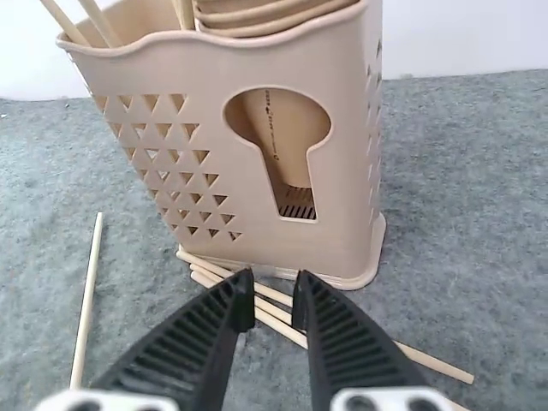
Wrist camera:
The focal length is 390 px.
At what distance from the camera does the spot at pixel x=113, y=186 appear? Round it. Its depth is about 35 cm.
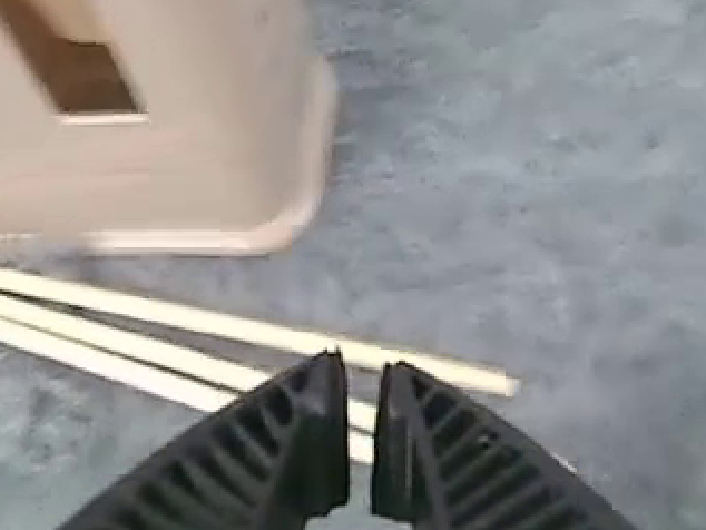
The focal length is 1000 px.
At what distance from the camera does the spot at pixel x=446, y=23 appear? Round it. Its depth is about 28 cm.
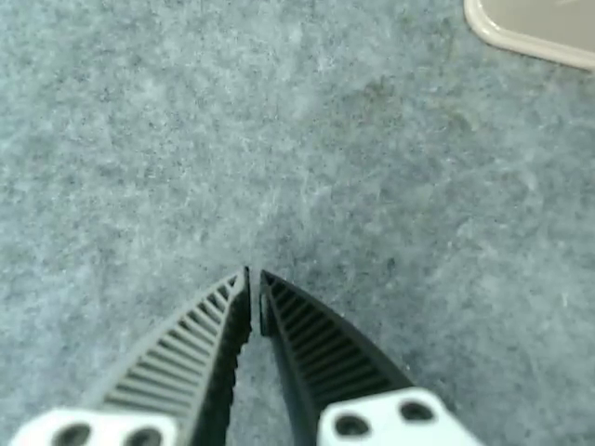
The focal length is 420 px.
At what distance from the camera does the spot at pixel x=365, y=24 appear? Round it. Its depth is about 18 cm.
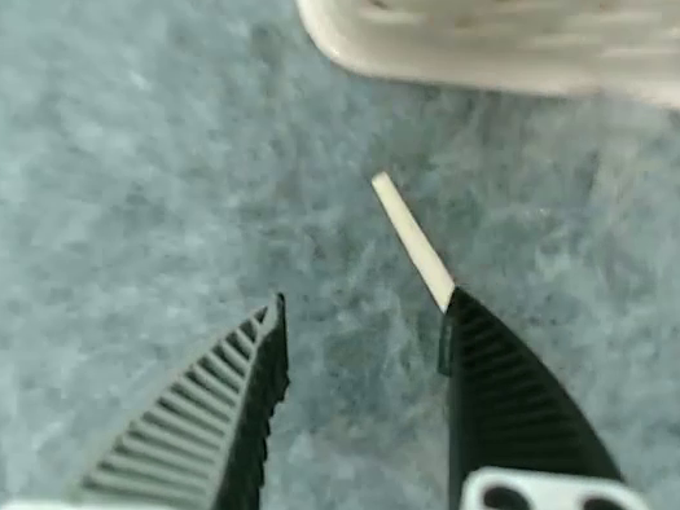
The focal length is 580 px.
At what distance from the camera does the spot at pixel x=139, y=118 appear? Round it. Its depth is about 14 cm.
